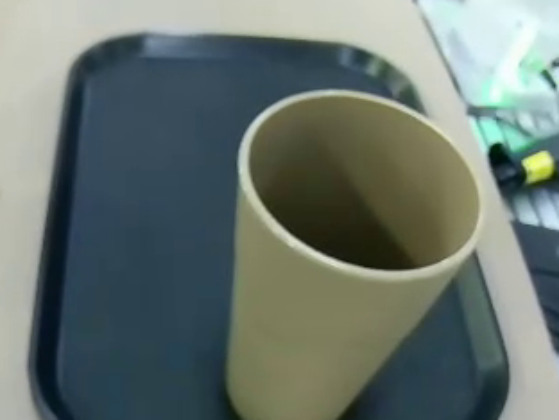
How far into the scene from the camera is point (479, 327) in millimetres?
369

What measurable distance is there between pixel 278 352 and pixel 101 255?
0.543ft

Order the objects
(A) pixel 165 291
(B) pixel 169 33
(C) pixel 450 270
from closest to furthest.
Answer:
1. (C) pixel 450 270
2. (A) pixel 165 291
3. (B) pixel 169 33

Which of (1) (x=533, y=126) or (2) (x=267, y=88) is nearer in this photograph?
(2) (x=267, y=88)

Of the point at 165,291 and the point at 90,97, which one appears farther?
the point at 90,97

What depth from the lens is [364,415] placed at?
0.328 metres

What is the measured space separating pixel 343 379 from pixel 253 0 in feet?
1.378

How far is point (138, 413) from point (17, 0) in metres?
0.405

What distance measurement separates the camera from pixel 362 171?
0.264 meters

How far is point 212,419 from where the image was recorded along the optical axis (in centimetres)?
31.3

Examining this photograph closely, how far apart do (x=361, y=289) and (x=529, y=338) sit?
23.6cm

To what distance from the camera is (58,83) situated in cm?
46.4

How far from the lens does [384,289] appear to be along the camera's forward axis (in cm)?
19.2

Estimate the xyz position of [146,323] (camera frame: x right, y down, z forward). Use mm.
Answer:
(-72, 61, 342)

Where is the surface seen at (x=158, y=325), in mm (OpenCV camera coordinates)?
(-65, 62, 343)

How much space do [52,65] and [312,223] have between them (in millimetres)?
293

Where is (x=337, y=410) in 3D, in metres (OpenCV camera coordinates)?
(0.028, 0.091, 0.289)

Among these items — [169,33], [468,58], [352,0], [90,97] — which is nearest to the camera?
[90,97]

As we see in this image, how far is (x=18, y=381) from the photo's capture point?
1.013 feet

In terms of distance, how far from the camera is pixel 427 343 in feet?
1.196

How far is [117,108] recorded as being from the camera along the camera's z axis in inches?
17.72

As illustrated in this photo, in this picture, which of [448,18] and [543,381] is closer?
[543,381]

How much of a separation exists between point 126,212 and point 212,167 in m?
0.067
